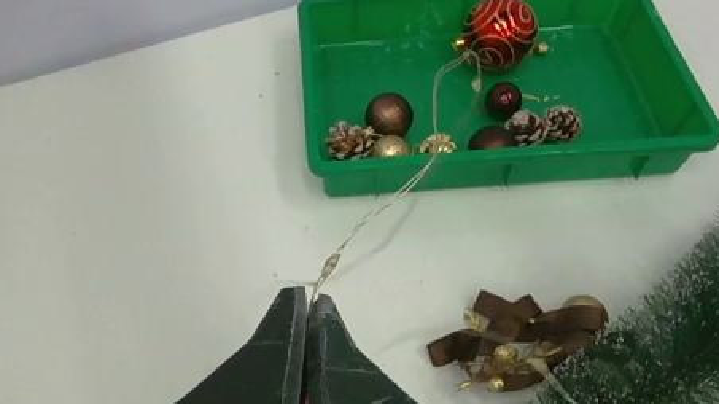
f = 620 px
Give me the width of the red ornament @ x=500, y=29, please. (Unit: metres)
roughly 0.071 metres
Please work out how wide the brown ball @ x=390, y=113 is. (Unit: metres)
That'd be about 0.045 metres.
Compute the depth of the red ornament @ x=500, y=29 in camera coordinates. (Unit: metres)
0.632 metres, roughly.
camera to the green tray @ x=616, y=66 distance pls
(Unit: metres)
Approximately 0.679 metres.
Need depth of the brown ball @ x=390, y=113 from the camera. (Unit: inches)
Approximately 23.9 inches.
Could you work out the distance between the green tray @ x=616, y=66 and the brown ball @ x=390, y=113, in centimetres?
My estimate is 27.7 centimetres.
